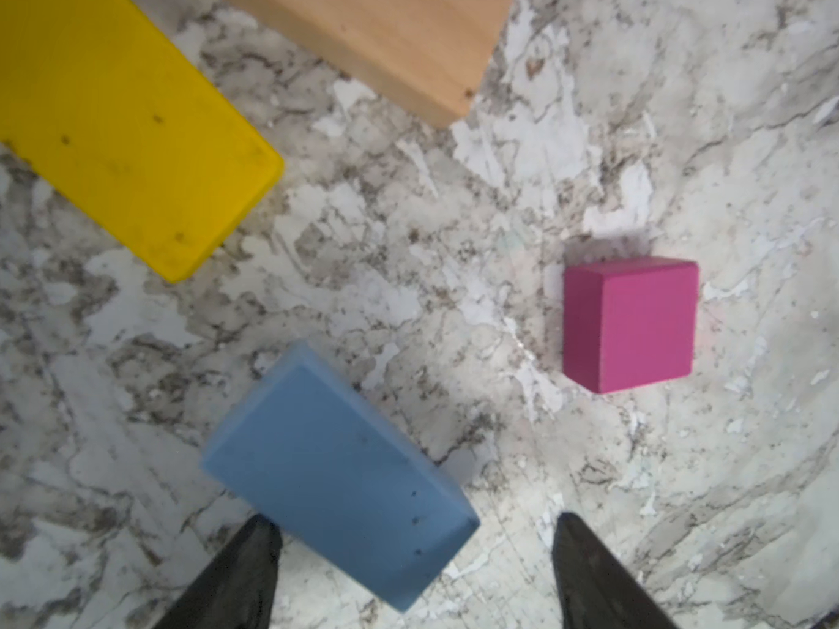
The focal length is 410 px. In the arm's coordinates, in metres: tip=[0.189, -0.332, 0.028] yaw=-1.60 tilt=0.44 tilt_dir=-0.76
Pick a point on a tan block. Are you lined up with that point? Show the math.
Tan block: at (342, 6)
Going straight down, the gripper lands at: (407, 530)
Error right in the image ≈ -0.013 m
Error up in the image ≈ 0.102 m
Image right, in the arm's axes = (cos(yaw), sin(yaw)) = (cos(-1.60), sin(-1.60)) = (-0.029, -1.000)
Image up, in the arm's axes = (-sin(yaw), cos(yaw)) = (1.000, -0.029)
Move = error right * image right + error up * image up = -0.013 * (-0.029, -1.000) + 0.102 * (1.000, -0.029) = (0.102, 0.010) m
New position = tip + move = (0.189, -0.332) + (0.102, 0.010) = (0.291, -0.322) m
Length of the move = sqrt(0.102^2 + 0.010^2) = 0.102 m
Lined up (within 0.02 m)? 0.102 >= 0.02, so no
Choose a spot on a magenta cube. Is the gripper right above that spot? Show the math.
Magenta cube: at (631, 324)
Going straight down, the gripper lands at: (407, 530)
Error right in the image ≈ 0.058 m
Error up in the image ≈ 0.043 m
Image right, in the arm's axes = (cos(yaw), sin(yaw)) = (cos(-1.60), sin(-1.60)) = (-0.029, -1.000)
Image up, in the arm's axes = (-sin(yaw), cos(yaw)) = (1.000, -0.029)
Move = error right * image right + error up * image up = 0.058 * (-0.029, -1.000) + 0.043 * (1.000, -0.029) = (0.041, -0.059) m
New position = tip + move = (0.189, -0.332) + (0.041, -0.059) = (0.230, -0.391) m
Length of the move = sqrt(0.041^2 + (-0.059)^2) = 0.072 m
Lined up (within 0.02 m)? 0.072 >= 0.02, so no
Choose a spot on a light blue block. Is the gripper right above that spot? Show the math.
Light blue block: at (335, 469)
Going straight down, the gripper lands at: (407, 530)
Error right in the image ≈ -0.017 m
Error up in the image ≈ 0.018 m
Image right, in the arm's axes = (cos(yaw), sin(yaw)) = (cos(-1.60), sin(-1.60)) = (-0.029, -1.000)
Image up, in the arm's axes = (-sin(yaw), cos(yaw)) = (1.000, -0.029)
Move = error right * image right + error up * image up = -0.017 * (-0.029, -1.000) + 0.018 * (1.000, -0.029) = (0.018, 0.016) m
New position = tip + move = (0.189, -0.332) + (0.018, 0.016) = (0.207, -0.316) m
Length of the move = sqrt(0.018^2 + 0.016^2) = 0.024 m
Lined up (within 0.02 m)? 0.024 >= 0.02, so no
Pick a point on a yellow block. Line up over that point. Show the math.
Yellow block: at (56, 82)
Going straight down, the gripper lands at: (407, 530)
Error right in the image ≈ -0.060 m
Error up in the image ≈ 0.086 m
Image right, in the arm's axes = (cos(yaw), sin(yaw)) = (cos(-1.60), sin(-1.60)) = (-0.029, -1.000)
Image up, in the arm's axes = (-sin(yaw), cos(yaw)) = (1.000, -0.029)
Move = error right * image right + error up * image up = -0.060 * (-0.029, -1.000) + 0.086 * (1.000, -0.029) = (0.088, 0.058) m
New position = tip + move = (0.189, -0.332) + (0.088, 0.058) = (0.277, -0.274) m
Length of the move = sqrt(0.088^2 + 0.058^2) = 0.105 m
Already lined up (within 0.02 m)? 0.105 >= 0.02, so no
